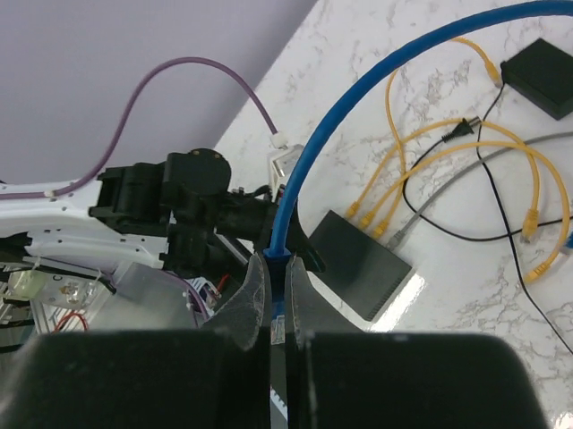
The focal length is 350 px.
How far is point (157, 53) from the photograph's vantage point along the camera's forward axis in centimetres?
72.8

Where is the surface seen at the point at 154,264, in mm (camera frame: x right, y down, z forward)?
(-211, 80, 565)

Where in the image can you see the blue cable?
(386,66)

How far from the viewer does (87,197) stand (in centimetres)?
40.8

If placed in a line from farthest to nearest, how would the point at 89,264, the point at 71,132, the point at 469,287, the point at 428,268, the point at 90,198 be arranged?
1. the point at 89,264
2. the point at 71,132
3. the point at 428,268
4. the point at 469,287
5. the point at 90,198

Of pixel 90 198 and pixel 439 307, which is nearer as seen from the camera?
pixel 90 198

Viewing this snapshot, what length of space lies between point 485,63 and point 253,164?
45.3 cm

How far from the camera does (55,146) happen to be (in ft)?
2.29

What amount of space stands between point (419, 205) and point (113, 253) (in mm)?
475

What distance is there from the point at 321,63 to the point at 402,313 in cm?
54.0

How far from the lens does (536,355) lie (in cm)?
39.3

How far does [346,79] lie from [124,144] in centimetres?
50.2

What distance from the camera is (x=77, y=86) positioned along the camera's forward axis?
2.198ft

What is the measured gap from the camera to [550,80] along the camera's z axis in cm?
45.1

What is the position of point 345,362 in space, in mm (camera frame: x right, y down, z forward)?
(6, 14, 32)

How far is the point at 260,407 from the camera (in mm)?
62

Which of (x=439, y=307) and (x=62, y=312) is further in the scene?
(x=62, y=312)

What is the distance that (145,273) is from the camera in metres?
0.83
